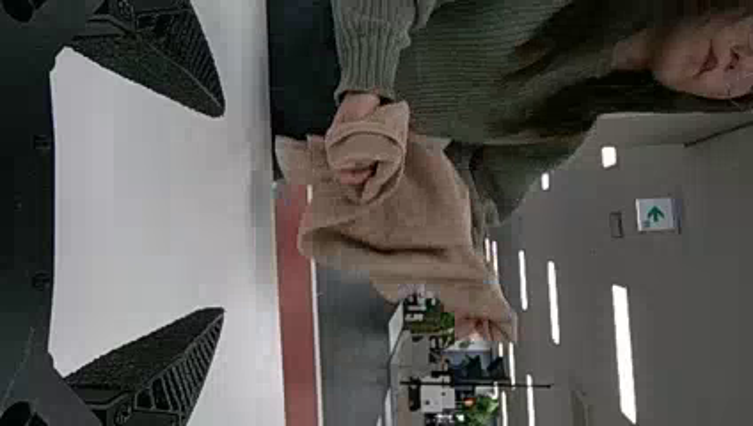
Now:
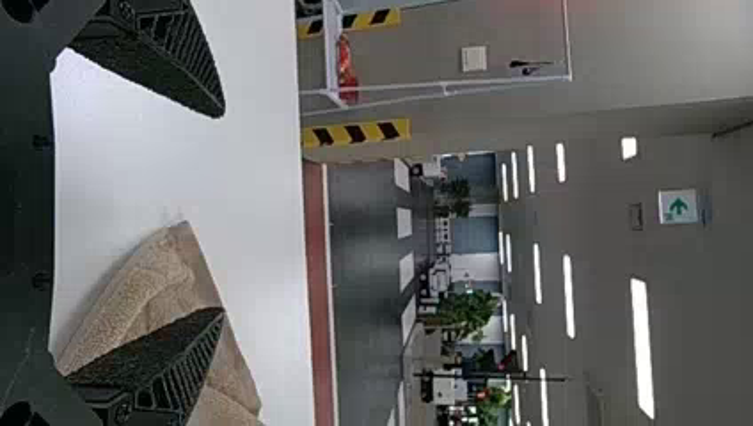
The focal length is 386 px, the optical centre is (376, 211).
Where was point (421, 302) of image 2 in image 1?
[408, 310]
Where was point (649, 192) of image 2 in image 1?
[627, 201]
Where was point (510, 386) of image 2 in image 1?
[498, 393]
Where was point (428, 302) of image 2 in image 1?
[415, 309]
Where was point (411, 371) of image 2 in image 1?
[398, 379]
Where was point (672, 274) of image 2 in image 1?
[650, 280]
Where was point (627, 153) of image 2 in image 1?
[607, 162]
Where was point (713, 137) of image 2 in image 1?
[684, 147]
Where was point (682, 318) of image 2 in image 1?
[661, 323]
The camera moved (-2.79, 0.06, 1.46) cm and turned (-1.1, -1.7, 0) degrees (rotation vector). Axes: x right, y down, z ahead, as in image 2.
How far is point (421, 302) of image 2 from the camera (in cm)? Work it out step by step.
Match in image 1: (408, 310)
Lens distortion: small
Corrected for the turn = (408, 310) rotated by (1.1, 1.7, 0) degrees = (419, 302)
Parallax in x = 419 - 421 = -2 px, too small to triangulate
Depth by eye: about 881.7 cm
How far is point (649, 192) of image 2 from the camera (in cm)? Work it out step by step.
Match in image 1: (627, 201)
Lens distortion: small
Corrected for the turn = (627, 201) rotated by (1.1, 1.7, 0) degrees = (644, 193)
Parallax in x = 644 - 649 = -5 px, too small to triangulate
Depth by eye: about 332.8 cm
